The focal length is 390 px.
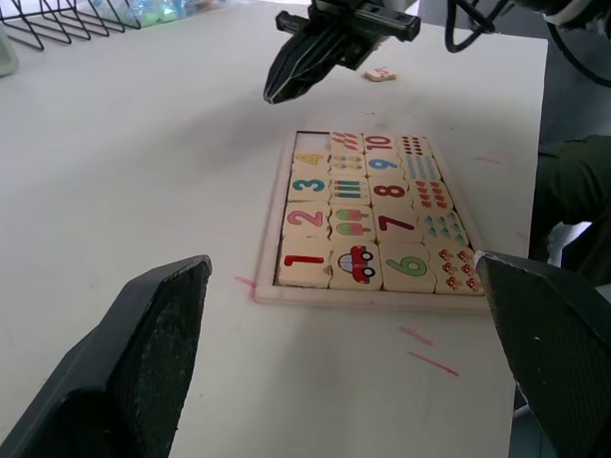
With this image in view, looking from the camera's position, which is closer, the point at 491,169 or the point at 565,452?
the point at 565,452

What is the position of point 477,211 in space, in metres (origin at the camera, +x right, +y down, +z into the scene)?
(0.117, -0.012, 0.264)

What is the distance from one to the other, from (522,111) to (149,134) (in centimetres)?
37.6

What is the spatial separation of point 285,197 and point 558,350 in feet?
0.678

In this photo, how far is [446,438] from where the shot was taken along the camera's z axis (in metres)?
0.147

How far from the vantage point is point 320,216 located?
0.806ft

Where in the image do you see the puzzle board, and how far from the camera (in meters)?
(357, 295), 0.197 meters

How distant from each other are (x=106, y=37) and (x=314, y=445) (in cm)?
63.0

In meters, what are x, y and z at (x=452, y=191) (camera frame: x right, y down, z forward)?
(0.106, -0.027, 0.280)

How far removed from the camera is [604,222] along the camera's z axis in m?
0.788

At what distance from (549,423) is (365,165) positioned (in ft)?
0.799

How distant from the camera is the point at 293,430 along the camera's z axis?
0.147m

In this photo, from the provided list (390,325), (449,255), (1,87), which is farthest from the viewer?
(1,87)

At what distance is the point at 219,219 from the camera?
0.243 m

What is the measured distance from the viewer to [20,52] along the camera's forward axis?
49.4 cm

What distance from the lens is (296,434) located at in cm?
14.6

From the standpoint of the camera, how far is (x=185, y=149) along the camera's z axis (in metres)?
0.312

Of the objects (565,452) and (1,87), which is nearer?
(565,452)
